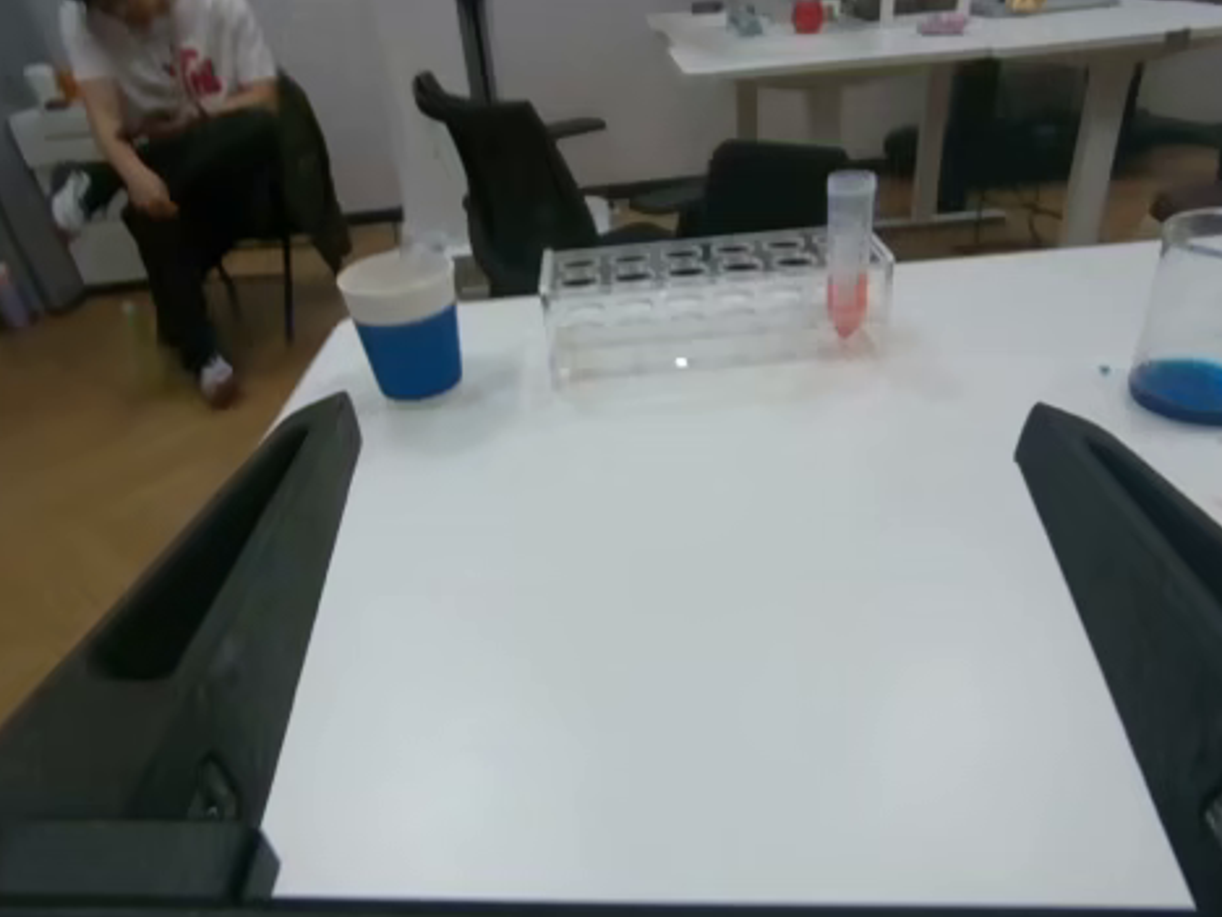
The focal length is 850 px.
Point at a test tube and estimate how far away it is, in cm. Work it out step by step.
Position in the image: (852, 186)
Edges: (852, 171), (852, 333)
Size in pixels = 333 - 171 = 162 px
Real size ≈ 10.8 cm
Distance from the camera = focal length · real size / size in pixels = 850 · 10.8 / 162 = 56.7 cm
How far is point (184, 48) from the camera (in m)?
2.159
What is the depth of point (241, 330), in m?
2.608
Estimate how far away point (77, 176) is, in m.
1.978
